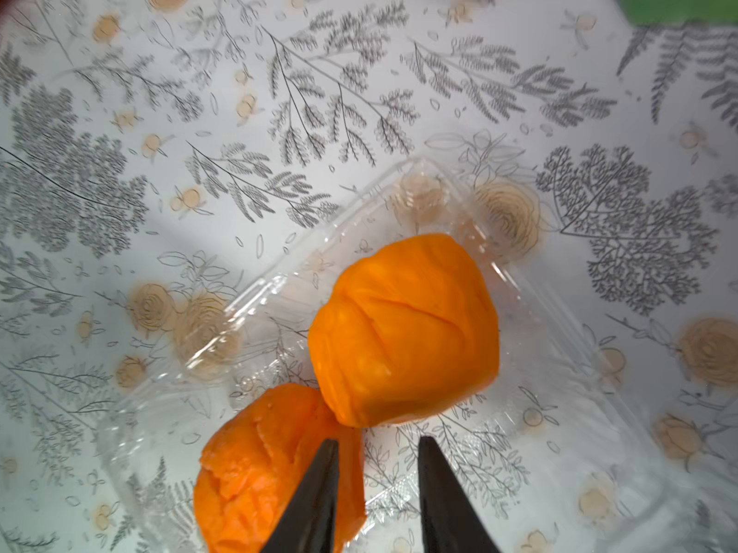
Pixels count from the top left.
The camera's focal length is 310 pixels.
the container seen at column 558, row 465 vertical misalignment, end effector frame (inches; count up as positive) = -2
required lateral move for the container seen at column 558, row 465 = right
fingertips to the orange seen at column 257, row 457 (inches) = 2
